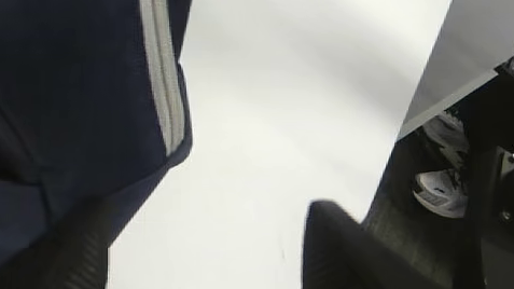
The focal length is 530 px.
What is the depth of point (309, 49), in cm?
44.0
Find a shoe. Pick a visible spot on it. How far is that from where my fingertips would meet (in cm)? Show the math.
Where the fingertips would meet: pixel (213, 266), depth: about 12.0 cm
Shoe: pixel (440, 192), depth: about 104.5 cm
Ahead = object depth - fingertip depth = 104.5 - 12.0 = 92.5 cm
Right of the fingertips: about 46.4 cm
Down from the fingertips: about 12.7 cm
Distance = sqrt(ahead^2 + right^2 + down^2) = sqrt(92.5^2 + 46.4^2 + 12.7^2) = 104.3 cm
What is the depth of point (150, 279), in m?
0.31
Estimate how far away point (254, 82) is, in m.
0.40
